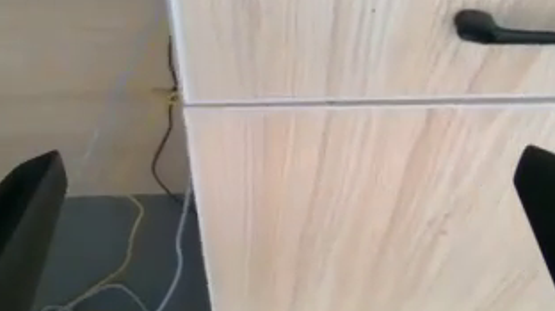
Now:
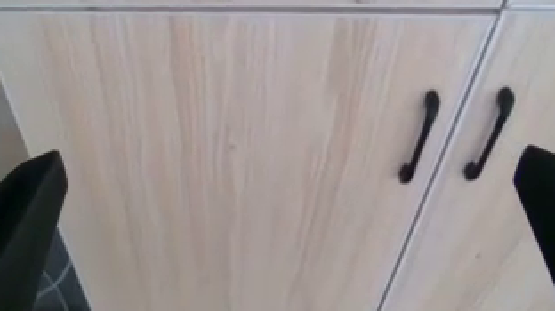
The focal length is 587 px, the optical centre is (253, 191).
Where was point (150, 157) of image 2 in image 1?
[338, 239]
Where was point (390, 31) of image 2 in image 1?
out of view
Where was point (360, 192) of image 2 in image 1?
out of view
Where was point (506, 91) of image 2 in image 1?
out of view
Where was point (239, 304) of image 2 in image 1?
out of view
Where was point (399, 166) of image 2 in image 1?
out of view
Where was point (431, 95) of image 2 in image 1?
out of view
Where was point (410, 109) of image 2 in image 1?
out of view
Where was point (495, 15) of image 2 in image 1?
out of view
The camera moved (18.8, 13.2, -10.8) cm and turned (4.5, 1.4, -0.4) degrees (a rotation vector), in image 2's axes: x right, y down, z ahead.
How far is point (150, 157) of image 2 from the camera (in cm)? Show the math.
In image 1: (338, 239)
Lens distortion: small
With the camera's turn undone = (338, 239) rotated by (-4.5, -1.4, 0.4) degrees = (324, 286)
Disparity in x = 324 − 150 = 174 px
Pixels from centre = 324 − 253 = 71 px
Depth = (focal length × move right − pixels from centre × move ahead) ÷ disparity = (587 × 18.8 − 71 × (-10.8)) ÷ 174 = (11035.6 − (-766.8)) ÷ 174 = 11802.4 ÷ 174 = 67.8 cm
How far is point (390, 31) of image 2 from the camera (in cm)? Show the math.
In image 1: out of view, so can't triangulate
Estimated depth ≈ 54.9 cm
